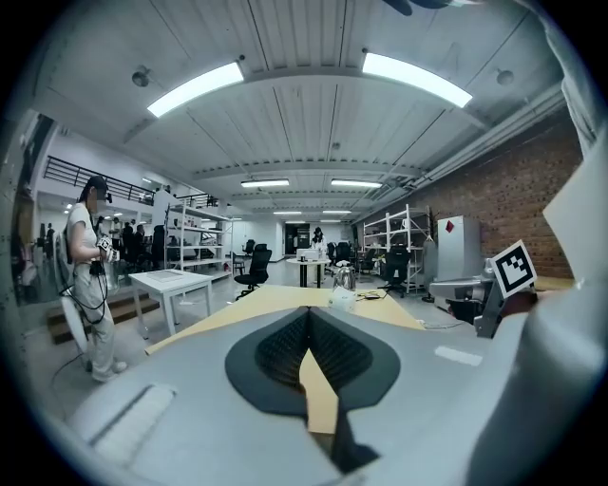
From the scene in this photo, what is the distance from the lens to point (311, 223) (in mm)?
5186

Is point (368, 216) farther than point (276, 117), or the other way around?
point (368, 216)

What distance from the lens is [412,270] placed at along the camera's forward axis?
109.43 inches

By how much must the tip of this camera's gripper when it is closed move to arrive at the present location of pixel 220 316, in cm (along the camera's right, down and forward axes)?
(-41.1, 32.5, 47.5)

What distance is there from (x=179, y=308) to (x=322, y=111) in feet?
11.98

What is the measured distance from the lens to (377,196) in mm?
3974

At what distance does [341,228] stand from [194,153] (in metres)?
4.92

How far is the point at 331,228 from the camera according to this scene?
5.31 meters

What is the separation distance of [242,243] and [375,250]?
183.39 inches

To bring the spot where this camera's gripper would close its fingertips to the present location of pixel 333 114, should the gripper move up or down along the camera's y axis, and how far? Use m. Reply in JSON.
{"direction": "up", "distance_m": 1.743}

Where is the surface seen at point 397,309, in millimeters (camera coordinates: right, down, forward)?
(512, 392, 656)

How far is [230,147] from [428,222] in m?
4.29

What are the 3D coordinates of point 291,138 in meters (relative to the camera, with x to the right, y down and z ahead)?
(-0.216, -1.673, 2.081)

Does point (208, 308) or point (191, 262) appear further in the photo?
point (191, 262)

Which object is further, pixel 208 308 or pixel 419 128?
pixel 419 128

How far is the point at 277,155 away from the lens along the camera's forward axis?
8.382 ft

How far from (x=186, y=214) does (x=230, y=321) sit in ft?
11.55

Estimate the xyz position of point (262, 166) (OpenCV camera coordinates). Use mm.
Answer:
(-895, -1560, 2829)

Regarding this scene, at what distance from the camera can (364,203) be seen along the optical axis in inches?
185.68

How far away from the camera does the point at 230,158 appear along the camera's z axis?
250.1 cm

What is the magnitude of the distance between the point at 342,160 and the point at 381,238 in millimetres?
2978

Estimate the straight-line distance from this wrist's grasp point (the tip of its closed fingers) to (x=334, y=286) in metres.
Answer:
0.86

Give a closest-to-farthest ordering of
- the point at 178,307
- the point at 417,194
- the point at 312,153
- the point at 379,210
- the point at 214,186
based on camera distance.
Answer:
the point at 178,307, the point at 312,153, the point at 417,194, the point at 214,186, the point at 379,210

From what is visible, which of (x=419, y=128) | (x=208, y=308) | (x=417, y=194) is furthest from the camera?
(x=417, y=194)

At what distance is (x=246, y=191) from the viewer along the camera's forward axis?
14.305 ft

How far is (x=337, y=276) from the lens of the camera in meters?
0.92

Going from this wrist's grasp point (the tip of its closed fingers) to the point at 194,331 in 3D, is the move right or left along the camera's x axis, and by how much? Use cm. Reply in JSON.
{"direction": "left", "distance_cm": 44.5}
